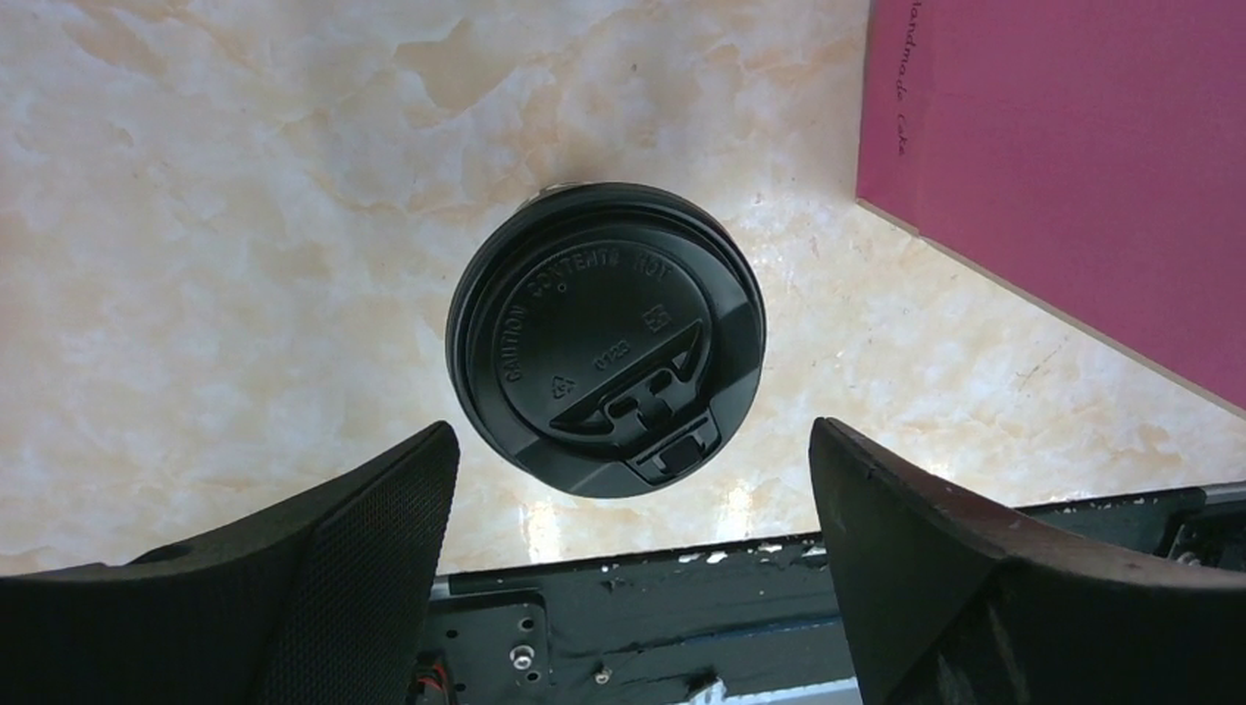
- Can I get the width of the round black lid (cm)? Just the number.
= 8
